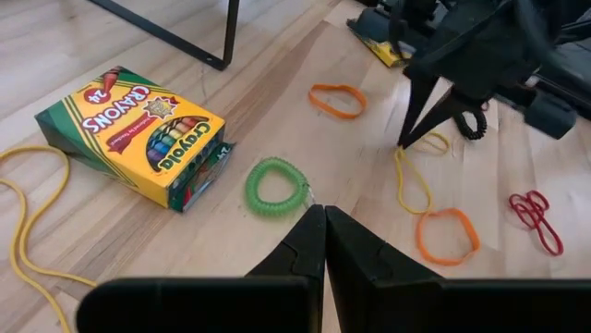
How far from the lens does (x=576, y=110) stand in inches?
18.84

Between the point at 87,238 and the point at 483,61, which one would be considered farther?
the point at 483,61

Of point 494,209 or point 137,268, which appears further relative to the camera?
point 494,209

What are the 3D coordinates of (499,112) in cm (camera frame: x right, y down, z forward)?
(28.0, -7.9, 41.2)

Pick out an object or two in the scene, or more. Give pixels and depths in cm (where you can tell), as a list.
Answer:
- yellow crayon box [134, 129]: 20.1 cm
- green coiled ring [275, 186]

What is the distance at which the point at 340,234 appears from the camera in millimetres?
80

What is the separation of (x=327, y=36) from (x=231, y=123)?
8.58 inches

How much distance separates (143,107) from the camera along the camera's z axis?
213mm

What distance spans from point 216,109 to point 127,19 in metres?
0.15

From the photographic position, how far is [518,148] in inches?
14.62

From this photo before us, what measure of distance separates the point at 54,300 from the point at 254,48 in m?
0.29

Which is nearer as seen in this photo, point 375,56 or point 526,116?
point 526,116

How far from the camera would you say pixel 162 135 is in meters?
0.20

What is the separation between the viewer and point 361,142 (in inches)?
11.66

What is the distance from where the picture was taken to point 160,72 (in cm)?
27.6

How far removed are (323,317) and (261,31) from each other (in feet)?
1.05

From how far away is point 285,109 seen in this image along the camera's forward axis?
0.29 m

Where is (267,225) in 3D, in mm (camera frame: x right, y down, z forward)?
(-22, 40, 216)
